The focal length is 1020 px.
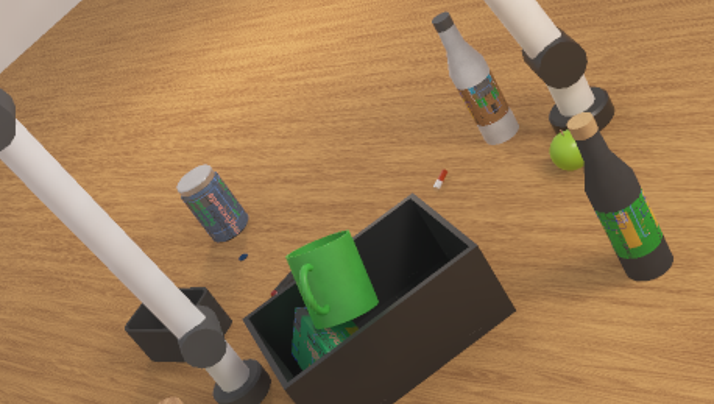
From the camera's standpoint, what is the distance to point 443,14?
158.7 cm

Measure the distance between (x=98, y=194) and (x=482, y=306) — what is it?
1.343m

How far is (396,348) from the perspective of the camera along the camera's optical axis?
128.8cm

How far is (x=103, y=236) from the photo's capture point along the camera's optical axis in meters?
1.302

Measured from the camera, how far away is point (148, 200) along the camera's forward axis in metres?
2.223

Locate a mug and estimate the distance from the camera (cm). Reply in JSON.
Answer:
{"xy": [332, 279], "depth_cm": 130.7}

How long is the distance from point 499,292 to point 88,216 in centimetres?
53.5

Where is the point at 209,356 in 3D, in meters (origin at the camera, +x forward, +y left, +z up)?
(1.405, 0.204, -0.214)

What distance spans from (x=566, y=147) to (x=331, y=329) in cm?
43.4

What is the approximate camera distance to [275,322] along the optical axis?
1.433 metres

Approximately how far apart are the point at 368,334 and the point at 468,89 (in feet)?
1.701

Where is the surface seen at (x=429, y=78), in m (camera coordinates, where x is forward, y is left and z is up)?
(1.985, -0.140, 0.237)

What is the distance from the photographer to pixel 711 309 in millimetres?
1172

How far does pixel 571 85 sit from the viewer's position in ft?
4.979

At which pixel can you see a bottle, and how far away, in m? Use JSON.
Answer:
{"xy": [621, 205], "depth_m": 1.196}

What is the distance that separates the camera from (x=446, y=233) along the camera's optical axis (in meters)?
1.369
